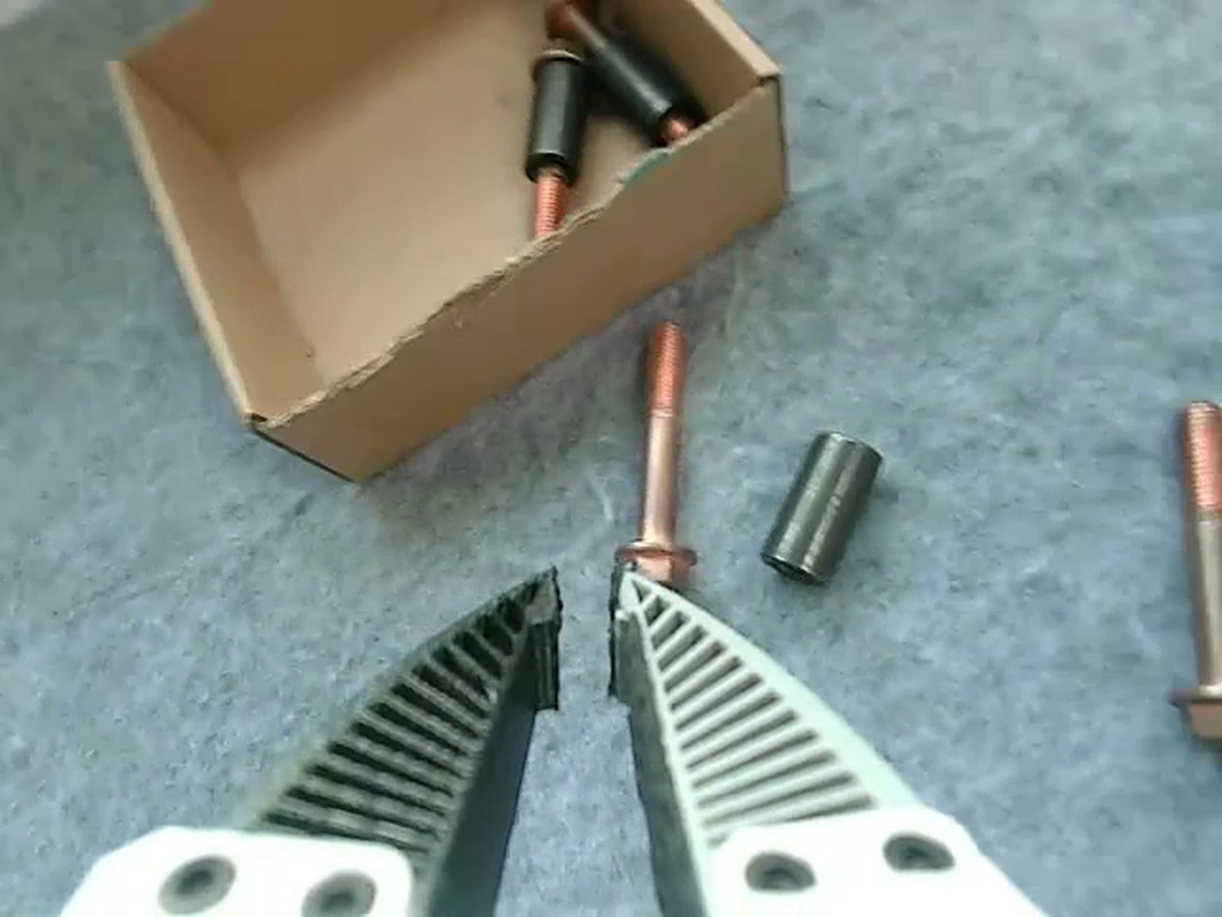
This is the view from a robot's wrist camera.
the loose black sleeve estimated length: 3 cm.
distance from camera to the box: 27 cm.
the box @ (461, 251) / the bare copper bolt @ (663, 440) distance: 10 cm.
